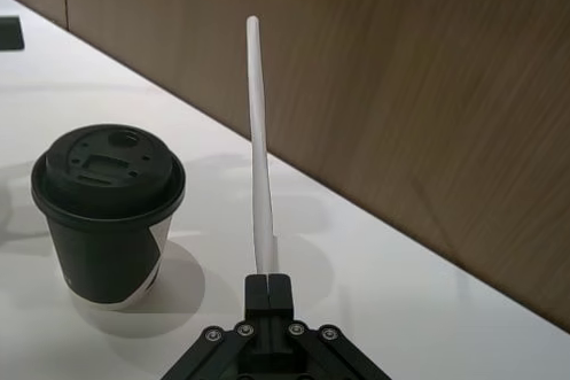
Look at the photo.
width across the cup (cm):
8
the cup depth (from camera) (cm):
25
